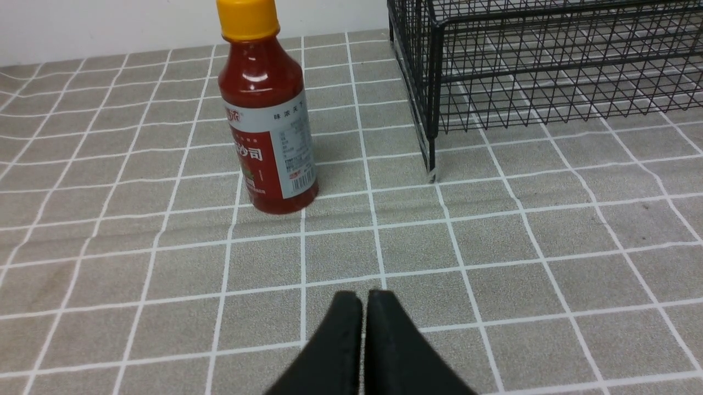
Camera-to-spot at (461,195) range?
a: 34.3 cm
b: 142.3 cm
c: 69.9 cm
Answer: a
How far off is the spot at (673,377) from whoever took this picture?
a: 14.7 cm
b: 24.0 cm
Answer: b
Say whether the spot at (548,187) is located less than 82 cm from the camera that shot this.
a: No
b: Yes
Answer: b
